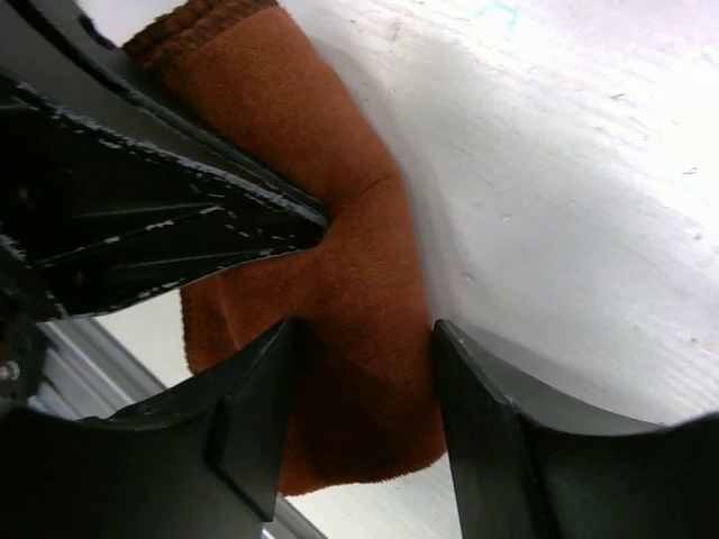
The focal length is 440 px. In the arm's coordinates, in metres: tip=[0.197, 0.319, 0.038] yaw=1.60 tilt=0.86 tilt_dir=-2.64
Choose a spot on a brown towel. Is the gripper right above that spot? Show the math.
Brown towel: at (236, 58)
Going straight down, the gripper lands at: (364, 329)
Gap right in the image ≈ -0.027 m
Gap up in the image ≈ 0.083 m
Image right, in the arm's axes = (cos(yaw), sin(yaw)) = (cos(1.60), sin(1.60)) = (-0.029, 1.000)
Image up, in the arm's axes = (-sin(yaw), cos(yaw)) = (-1.000, -0.029)
Move = gap right · image right + gap up · image up = -0.027 · (-0.029, 1.000) + 0.083 · (-1.000, -0.029) = (-0.082, -0.029) m
New position = tip + move = (0.197, 0.319) + (-0.082, -0.029) = (0.115, 0.290) m
Length of the move = √((-0.082)² + (-0.029)²) = 0.087 m
Lined up (within 0.02 m)? 0.087 ≥ 0.02, so no
